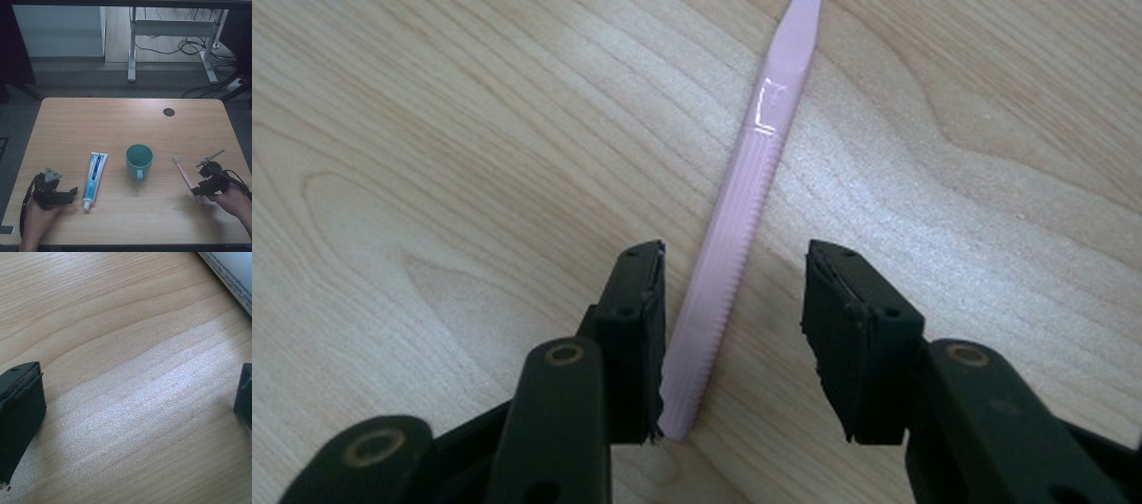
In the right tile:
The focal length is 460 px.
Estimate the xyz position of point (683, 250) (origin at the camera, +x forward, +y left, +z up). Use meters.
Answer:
(0.130, 0.004, 0.000)

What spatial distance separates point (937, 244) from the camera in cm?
12.4

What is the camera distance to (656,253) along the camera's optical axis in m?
0.09

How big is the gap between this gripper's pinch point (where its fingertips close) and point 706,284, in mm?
18

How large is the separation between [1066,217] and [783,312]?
80 millimetres

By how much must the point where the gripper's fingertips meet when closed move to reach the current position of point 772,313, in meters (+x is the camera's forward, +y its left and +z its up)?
(0.015, -0.012, -0.011)

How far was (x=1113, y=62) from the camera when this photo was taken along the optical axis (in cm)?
12.1

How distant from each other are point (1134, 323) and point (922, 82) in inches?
3.33

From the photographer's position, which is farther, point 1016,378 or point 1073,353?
point 1073,353

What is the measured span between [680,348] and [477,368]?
2.40 inches

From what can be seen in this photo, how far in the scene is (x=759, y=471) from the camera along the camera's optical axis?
0.13 m

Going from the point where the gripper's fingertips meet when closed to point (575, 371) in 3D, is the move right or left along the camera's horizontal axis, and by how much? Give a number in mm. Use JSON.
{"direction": "left", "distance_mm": 26}

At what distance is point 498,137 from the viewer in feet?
0.44

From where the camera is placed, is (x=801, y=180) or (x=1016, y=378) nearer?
(x=1016, y=378)

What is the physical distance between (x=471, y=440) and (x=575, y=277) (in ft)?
0.24

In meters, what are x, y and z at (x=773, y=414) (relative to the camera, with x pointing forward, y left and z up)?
(0.127, -0.022, -0.045)

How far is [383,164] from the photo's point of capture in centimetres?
13.8

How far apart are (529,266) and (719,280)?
0.182 feet

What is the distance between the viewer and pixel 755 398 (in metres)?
0.13

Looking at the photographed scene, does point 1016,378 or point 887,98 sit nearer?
point 1016,378

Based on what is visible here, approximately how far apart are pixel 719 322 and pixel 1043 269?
0.291ft

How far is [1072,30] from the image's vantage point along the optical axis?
0.12 metres

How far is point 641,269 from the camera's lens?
0.282ft

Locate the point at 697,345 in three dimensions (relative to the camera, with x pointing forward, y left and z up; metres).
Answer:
(0.128, -0.001, -0.026)

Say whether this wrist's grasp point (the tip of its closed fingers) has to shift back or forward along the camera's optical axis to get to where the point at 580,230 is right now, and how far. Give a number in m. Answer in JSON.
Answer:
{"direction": "forward", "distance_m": 0.020}
